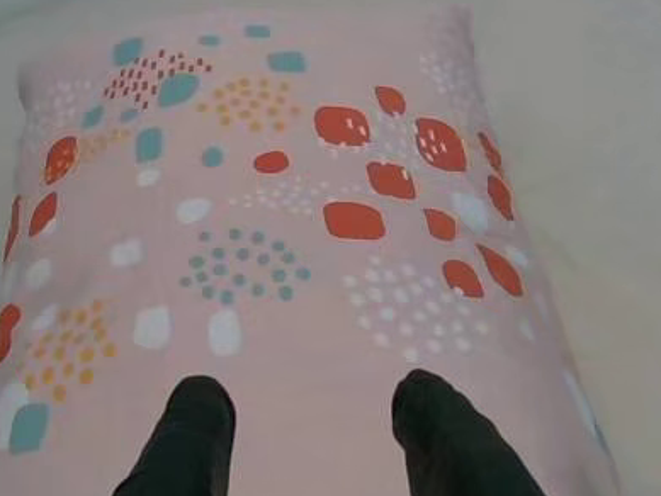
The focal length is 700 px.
the spot at pixel (301,97) distance from lens = 41.8 centimeters.
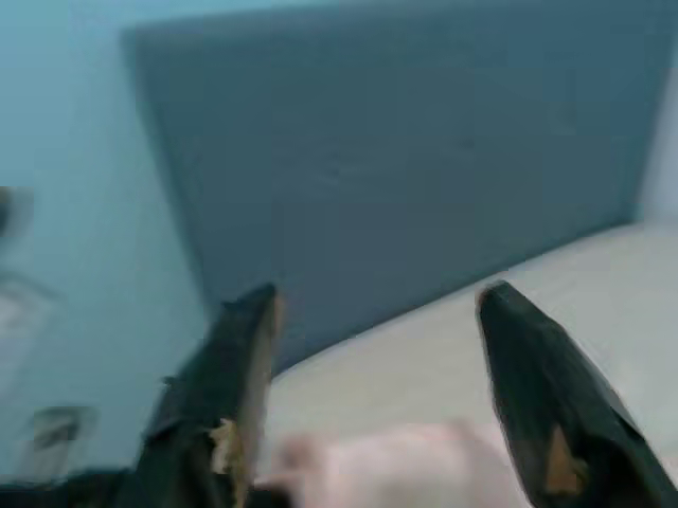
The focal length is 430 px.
the spot at pixel (568,228) distance from lens = 76.2 centimeters.
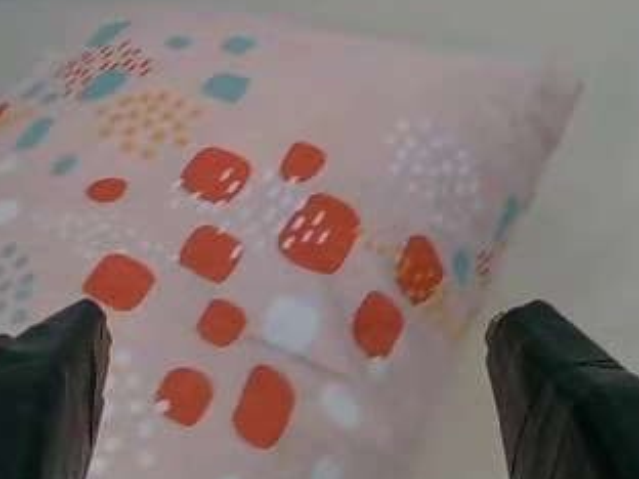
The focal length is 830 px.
the spotted pillow @ (234,222) distance from lens = 37.8 centimeters.
